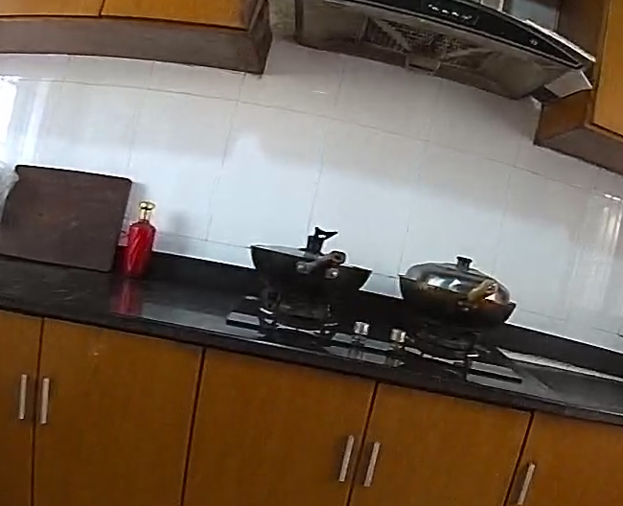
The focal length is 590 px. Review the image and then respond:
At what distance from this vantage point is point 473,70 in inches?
65.56

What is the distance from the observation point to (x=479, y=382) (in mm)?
1244

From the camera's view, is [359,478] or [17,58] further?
[17,58]

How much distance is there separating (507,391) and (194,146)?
3.784ft

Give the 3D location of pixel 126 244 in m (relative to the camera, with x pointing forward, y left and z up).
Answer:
(1.711, 0.548, 0.041)

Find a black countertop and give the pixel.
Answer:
(168, 298)

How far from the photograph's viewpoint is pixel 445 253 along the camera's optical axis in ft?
5.872

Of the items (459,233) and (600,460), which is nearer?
(600,460)

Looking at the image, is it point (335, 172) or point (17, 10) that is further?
point (335, 172)

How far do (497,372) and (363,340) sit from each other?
35.6 centimetres

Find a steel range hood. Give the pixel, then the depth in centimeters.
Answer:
(436, 1), 132.3 centimeters

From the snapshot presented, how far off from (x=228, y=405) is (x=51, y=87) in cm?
125.4

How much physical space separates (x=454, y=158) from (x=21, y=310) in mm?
1295

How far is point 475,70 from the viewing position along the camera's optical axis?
166.2 cm

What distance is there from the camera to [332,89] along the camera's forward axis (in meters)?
1.784

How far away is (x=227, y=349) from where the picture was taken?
3.994ft

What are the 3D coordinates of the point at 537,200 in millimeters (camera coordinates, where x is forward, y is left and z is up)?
(1797, -711, 191)

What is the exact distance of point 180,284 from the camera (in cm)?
170.4

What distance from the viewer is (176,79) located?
1778 mm
